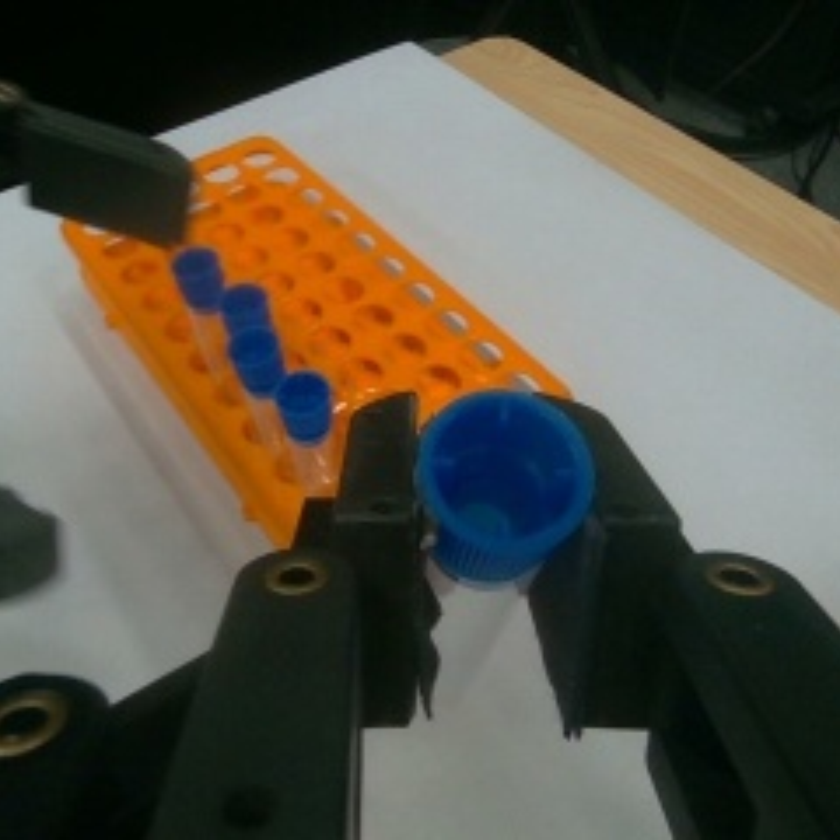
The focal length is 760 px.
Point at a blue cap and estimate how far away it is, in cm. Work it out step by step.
Pixel: (505, 474)
Edge pixels: (505, 393), (505, 579)
Apparent span = 579 - 393 = 186 px
True span: about 1.9 cm
Distance = focal length * true span / apparent span = 760 * 1.9 / 186 = 7.8 cm
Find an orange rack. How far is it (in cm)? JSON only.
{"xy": [379, 327], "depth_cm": 33.3}
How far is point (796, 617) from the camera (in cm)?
6.4
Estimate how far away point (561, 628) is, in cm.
8.2
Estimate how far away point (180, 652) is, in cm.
28.7
